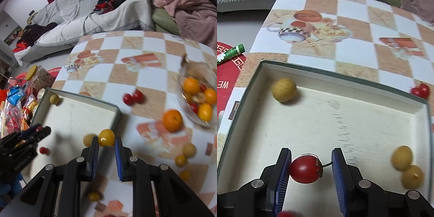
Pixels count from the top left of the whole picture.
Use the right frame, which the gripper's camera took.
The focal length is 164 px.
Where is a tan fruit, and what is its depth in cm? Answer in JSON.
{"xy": [284, 89], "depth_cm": 16.9}
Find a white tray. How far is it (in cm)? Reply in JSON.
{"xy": [336, 78], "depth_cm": 17.3}
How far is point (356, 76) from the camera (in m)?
0.216
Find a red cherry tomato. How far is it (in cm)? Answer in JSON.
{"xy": [304, 169], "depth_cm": 10.6}
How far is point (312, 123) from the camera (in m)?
0.177
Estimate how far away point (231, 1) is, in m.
0.785
